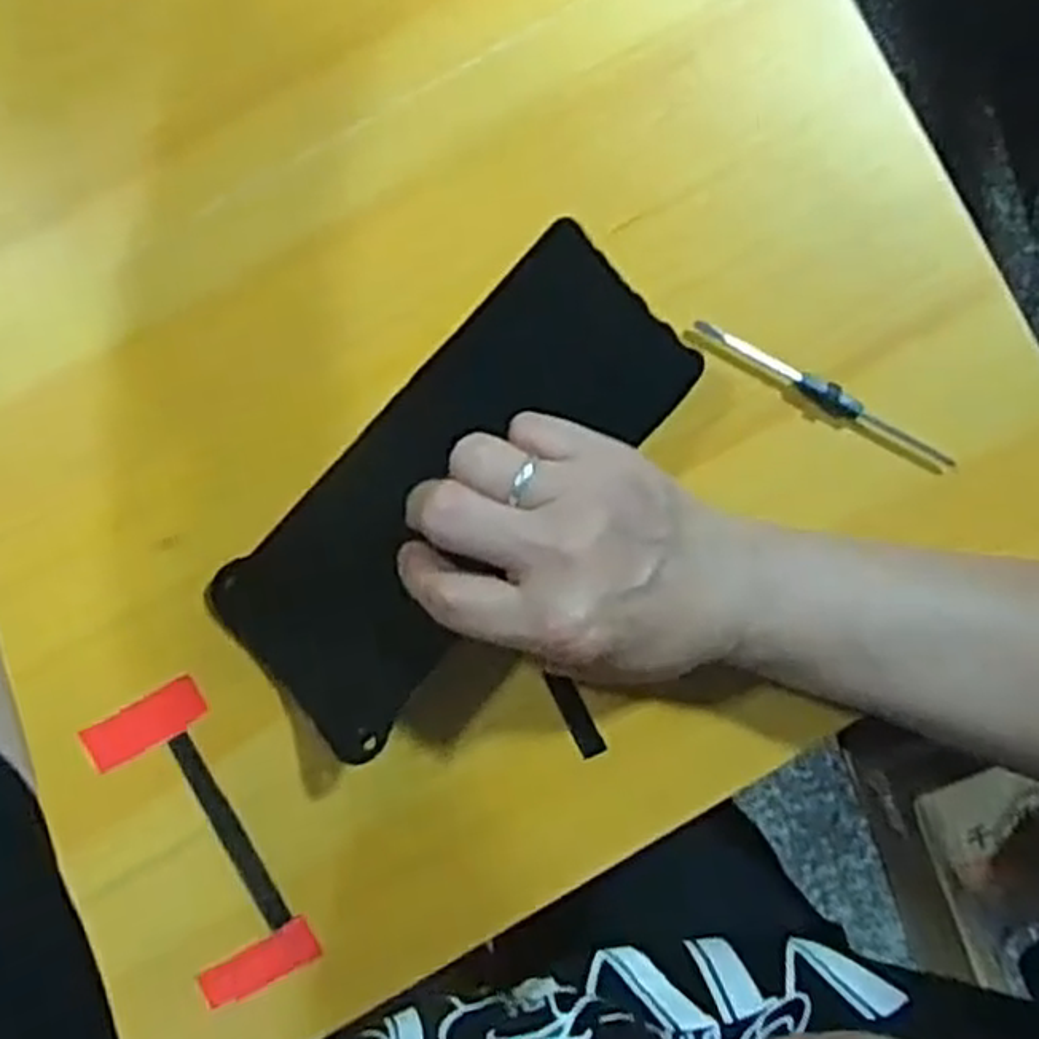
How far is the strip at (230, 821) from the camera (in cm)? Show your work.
Edges: (176, 735), (282, 926)
True span across the line of sight ≈ 8.4 cm
Apparent span = √((282 − 176)² + (926 − 735)²) = 218 px
Focal length ≈ 1070 px
Depth = focal length × true span / apparent span = 1070 × 8.4 / 218 = 41.2 cm
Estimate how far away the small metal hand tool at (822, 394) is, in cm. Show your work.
Edges: (699, 320), (945, 468)
True span across the line of sight ≈ 11.2 cm
Apparent span = √((945 − 699)² + (468 − 320)²) = 287 px
Depth = focal length × true span / apparent span = 1070 × 11.2 / 287 = 41.8 cm
